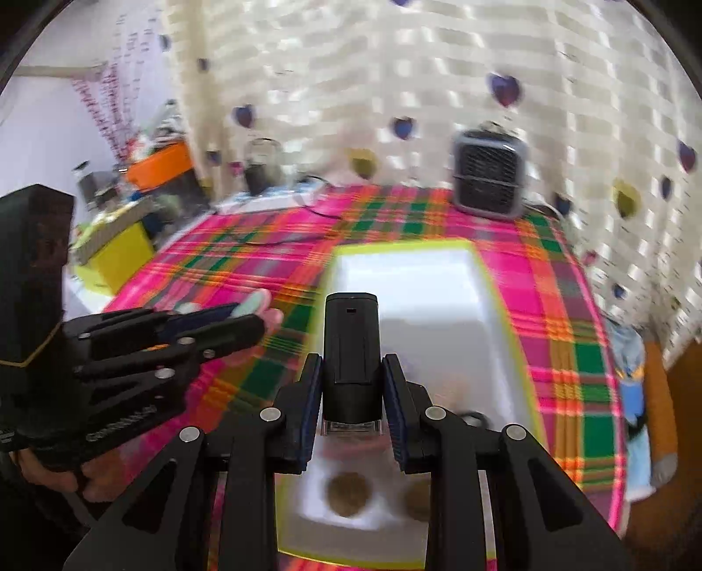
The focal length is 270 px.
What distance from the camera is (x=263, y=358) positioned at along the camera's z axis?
23.8 centimetres

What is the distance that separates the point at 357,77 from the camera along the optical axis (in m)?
0.37

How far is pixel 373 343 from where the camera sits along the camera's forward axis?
0.382ft

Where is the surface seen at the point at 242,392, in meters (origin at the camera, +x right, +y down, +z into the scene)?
(-0.092, 0.085, 0.212)

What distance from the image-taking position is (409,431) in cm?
7.4

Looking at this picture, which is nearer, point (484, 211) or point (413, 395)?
point (413, 395)

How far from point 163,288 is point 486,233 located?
19.96 inches

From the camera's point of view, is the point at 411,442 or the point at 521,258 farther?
the point at 521,258

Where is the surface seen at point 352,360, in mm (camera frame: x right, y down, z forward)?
(1, 28, 112)

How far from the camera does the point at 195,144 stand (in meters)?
0.49

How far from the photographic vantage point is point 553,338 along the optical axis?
19.4 centimetres

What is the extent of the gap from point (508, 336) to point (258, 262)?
1.060ft

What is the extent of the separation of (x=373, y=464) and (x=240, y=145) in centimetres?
69.6

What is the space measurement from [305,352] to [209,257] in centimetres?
28.9

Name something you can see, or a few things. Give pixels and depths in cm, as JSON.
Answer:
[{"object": "box", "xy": [438, 280], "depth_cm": 27.5}]

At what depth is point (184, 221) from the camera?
58.9 centimetres

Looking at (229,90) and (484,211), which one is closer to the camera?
(484,211)

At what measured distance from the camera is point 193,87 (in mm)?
403
